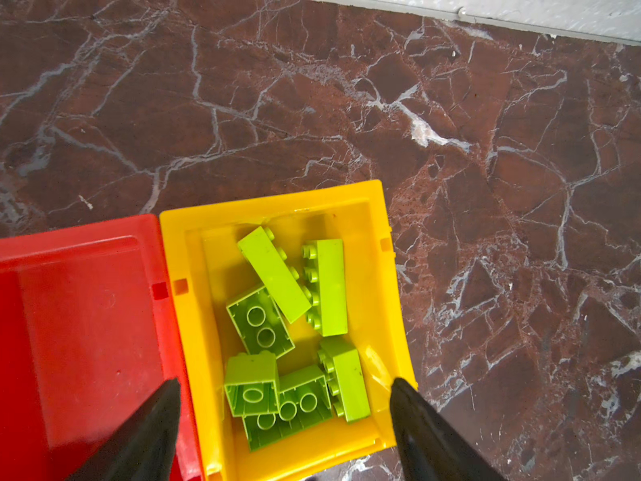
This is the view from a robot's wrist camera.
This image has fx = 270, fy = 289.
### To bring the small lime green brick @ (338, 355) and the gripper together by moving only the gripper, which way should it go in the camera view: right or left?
right

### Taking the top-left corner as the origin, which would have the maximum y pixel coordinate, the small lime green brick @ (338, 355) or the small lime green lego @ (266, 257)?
the small lime green brick

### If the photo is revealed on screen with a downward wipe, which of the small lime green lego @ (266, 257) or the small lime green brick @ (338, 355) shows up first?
the small lime green lego

